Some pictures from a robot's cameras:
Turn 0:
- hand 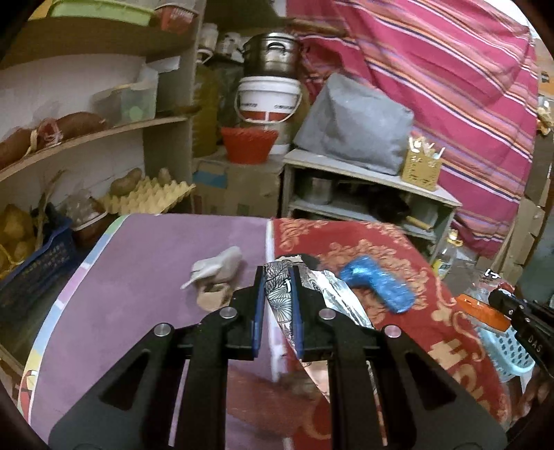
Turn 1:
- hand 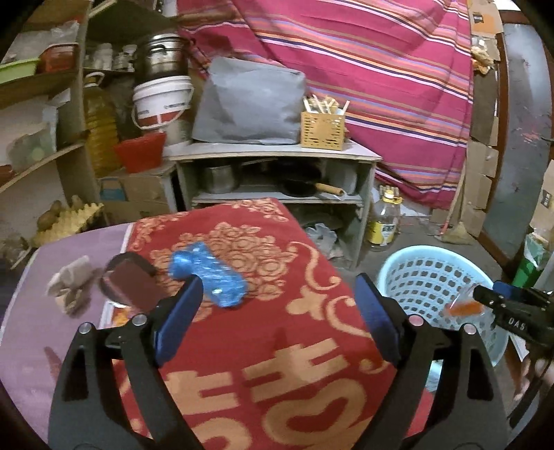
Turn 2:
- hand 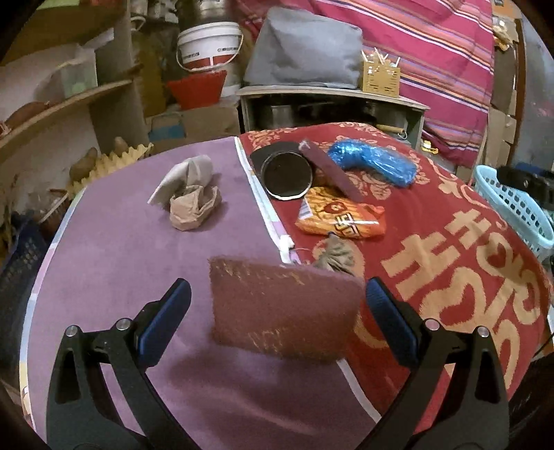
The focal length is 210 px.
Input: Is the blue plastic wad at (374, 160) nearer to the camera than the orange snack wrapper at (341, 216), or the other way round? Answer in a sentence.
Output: In the depth comparison of the orange snack wrapper at (341, 216) and the blue plastic wad at (374, 160), the closer one is the orange snack wrapper.
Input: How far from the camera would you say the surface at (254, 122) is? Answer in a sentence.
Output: The camera is separated from the surface at (254, 122) by 815 millimeters.
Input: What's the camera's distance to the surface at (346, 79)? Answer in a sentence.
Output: The surface at (346, 79) is at a depth of 676 millimeters.
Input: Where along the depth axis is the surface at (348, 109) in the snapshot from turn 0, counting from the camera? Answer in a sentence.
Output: The distance between the lens and the surface at (348, 109) in the snapshot from turn 0 is 729 millimeters.
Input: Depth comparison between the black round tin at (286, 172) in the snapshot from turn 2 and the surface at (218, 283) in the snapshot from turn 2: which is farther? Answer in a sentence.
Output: Between the surface at (218, 283) in the snapshot from turn 2 and the black round tin at (286, 172) in the snapshot from turn 2, the one that lies farther from the camera is the black round tin at (286, 172) in the snapshot from turn 2.
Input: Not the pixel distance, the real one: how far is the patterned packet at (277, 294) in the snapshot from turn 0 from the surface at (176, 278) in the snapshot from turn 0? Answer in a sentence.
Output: The patterned packet at (277, 294) in the snapshot from turn 0 and the surface at (176, 278) in the snapshot from turn 0 sit about 248 millimeters from each other.
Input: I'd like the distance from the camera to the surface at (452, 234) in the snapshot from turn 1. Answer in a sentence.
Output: The estimated depth of the surface at (452, 234) in the snapshot from turn 1 from the camera is 1116 millimeters.
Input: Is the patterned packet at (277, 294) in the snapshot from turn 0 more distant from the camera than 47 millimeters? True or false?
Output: True.
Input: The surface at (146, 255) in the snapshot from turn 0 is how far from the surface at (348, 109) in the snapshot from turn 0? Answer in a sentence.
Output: A straight line from the surface at (348, 109) in the snapshot from turn 0 to the surface at (146, 255) in the snapshot from turn 0 would be 820 millimeters long.
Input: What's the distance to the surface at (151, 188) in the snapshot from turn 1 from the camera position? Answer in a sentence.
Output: The surface at (151, 188) in the snapshot from turn 1 is at a depth of 630 millimeters.
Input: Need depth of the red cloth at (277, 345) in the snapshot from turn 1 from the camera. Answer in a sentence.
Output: The red cloth at (277, 345) in the snapshot from turn 1 sits 201 millimeters from the camera.
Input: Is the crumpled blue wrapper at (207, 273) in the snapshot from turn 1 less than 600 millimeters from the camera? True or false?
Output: True.
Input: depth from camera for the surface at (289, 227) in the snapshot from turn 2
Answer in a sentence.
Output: Relative to the camera, the surface at (289, 227) in the snapshot from turn 2 sits at a depth of 208 millimeters.
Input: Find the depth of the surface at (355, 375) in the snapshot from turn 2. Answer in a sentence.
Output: The surface at (355, 375) in the snapshot from turn 2 has a depth from the camera of 103 millimeters.
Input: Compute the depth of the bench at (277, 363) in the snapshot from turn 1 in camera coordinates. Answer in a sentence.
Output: The camera is separated from the bench at (277, 363) in the snapshot from turn 1 by 182 millimeters.
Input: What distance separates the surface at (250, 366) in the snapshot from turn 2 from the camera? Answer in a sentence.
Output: The z-distance from the camera to the surface at (250, 366) in the snapshot from turn 2 is 112 millimeters.
